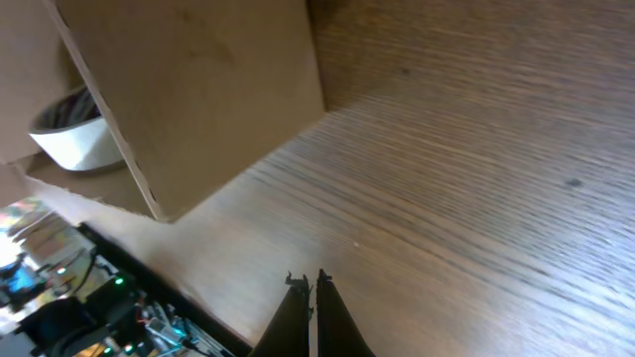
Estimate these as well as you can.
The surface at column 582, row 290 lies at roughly 14.2 cm from the camera.
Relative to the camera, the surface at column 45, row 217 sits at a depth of 207.7 cm.
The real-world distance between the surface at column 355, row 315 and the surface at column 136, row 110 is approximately 22.5 cm.
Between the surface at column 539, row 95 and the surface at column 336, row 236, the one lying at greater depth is the surface at column 336, row 236.
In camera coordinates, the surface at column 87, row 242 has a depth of 63.7 cm.
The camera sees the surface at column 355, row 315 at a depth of 25.6 cm.
